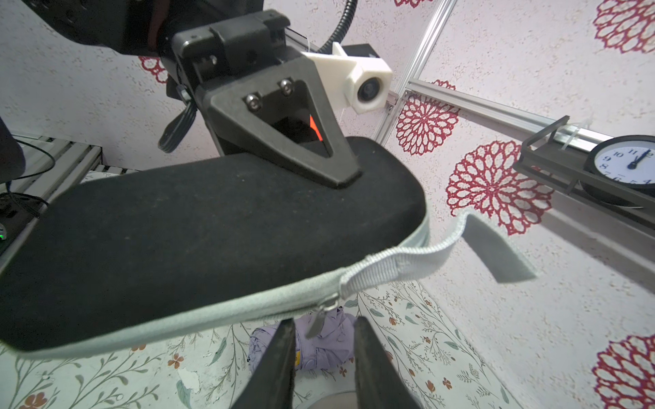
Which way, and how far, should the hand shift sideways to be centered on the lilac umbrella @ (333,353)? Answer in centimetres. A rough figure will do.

1 cm to the right

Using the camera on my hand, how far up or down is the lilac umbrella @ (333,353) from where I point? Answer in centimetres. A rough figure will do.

22 cm down

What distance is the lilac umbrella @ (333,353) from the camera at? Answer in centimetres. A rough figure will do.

31 cm

